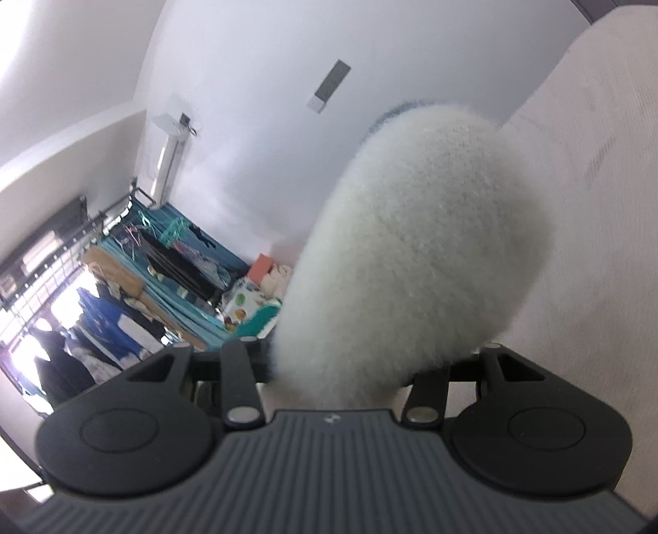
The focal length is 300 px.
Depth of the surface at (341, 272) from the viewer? 82 mm
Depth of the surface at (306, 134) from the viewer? 1777 mm
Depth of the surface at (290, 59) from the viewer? 1512 mm
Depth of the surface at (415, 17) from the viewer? 1209 mm
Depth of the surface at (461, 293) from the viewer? 76 mm
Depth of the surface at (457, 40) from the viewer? 1223 mm
